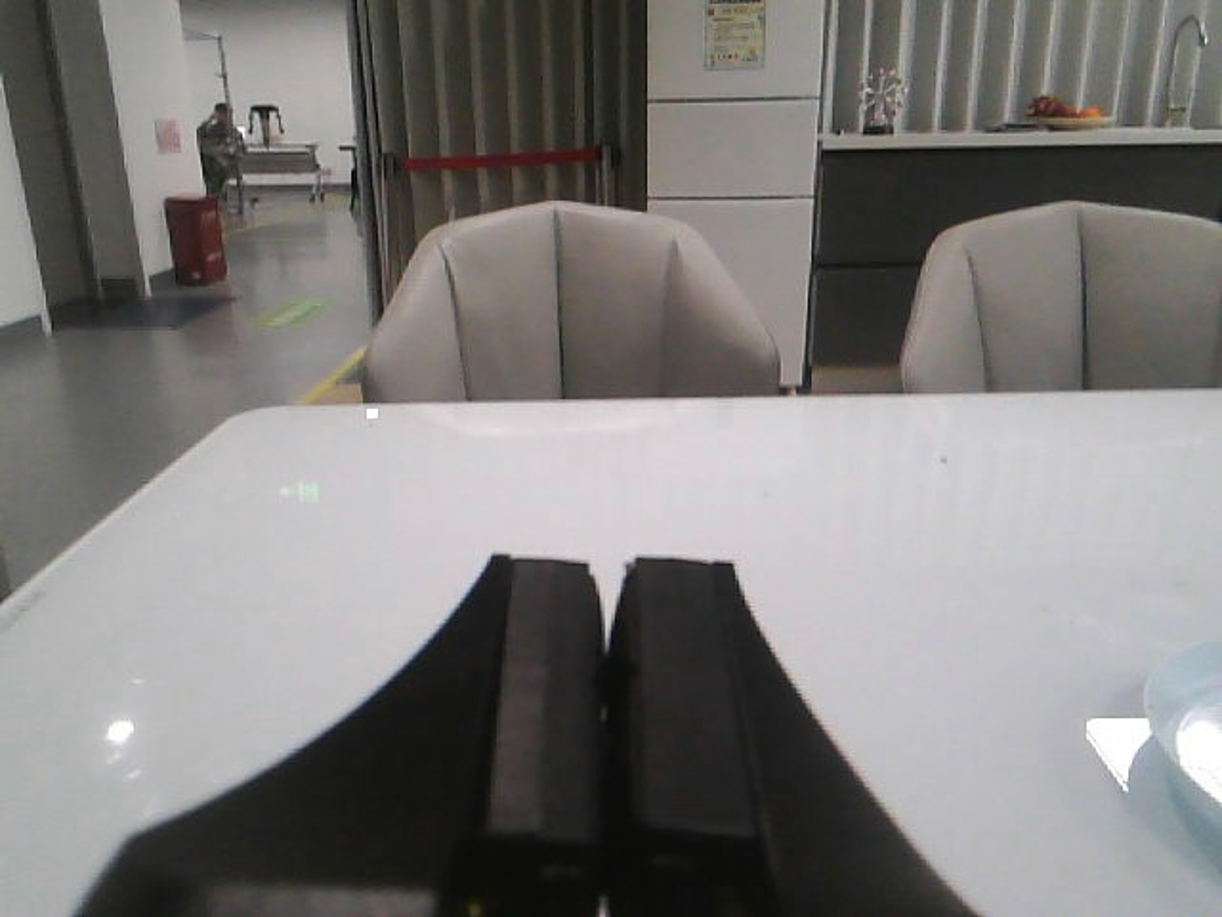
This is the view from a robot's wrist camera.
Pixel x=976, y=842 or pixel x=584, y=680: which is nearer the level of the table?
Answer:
Pixel x=976, y=842.
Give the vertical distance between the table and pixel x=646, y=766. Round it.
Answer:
~21 cm.
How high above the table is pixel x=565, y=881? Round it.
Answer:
~21 cm.
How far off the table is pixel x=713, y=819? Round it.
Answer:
~21 cm.
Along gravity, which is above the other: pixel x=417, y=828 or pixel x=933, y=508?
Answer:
Pixel x=417, y=828.
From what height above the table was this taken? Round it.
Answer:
~26 cm.
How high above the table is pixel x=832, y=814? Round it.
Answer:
~21 cm.
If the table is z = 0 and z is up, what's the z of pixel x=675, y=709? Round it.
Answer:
~21 cm.
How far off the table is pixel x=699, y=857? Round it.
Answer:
~21 cm.
